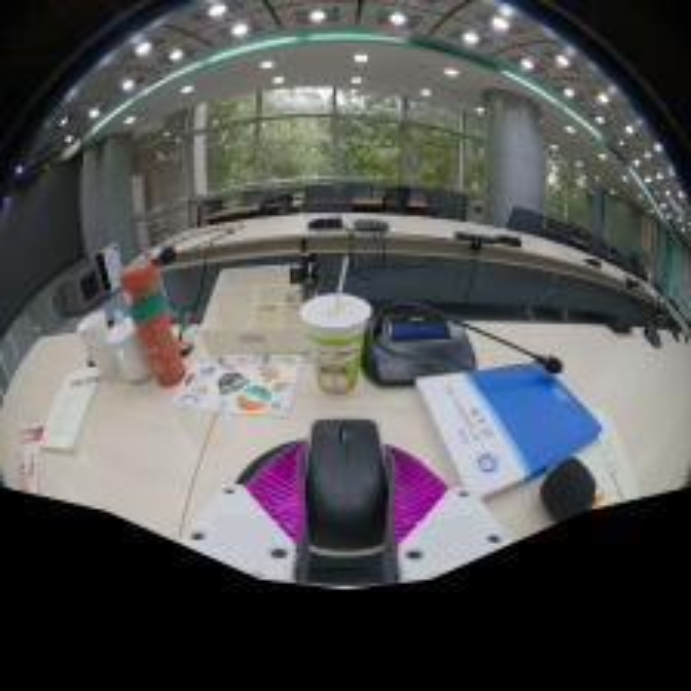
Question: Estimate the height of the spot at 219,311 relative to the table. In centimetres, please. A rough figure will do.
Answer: 7 centimeters

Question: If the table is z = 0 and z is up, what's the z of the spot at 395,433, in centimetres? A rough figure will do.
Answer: 0 centimeters

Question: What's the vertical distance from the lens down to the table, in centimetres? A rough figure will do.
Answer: 30 centimeters

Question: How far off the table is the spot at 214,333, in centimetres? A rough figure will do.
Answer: 5 centimeters

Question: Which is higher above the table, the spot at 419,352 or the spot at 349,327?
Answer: the spot at 349,327

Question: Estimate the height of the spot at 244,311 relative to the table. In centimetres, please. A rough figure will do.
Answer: 7 centimeters

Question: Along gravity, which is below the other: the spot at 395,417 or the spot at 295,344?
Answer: the spot at 395,417

